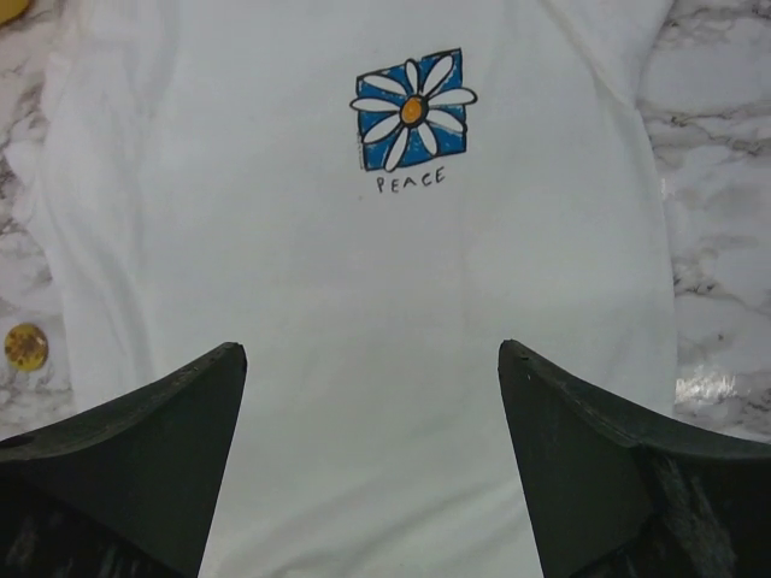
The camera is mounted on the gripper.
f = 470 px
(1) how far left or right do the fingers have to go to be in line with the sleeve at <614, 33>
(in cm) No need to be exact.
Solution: Roughly 14 centimeters to the right.
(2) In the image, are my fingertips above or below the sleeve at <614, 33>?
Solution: In the image, the fingertips are below the sleeve at <614, 33>.
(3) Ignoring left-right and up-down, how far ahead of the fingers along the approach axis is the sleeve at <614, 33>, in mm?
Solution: About 217 millimeters, forward only.
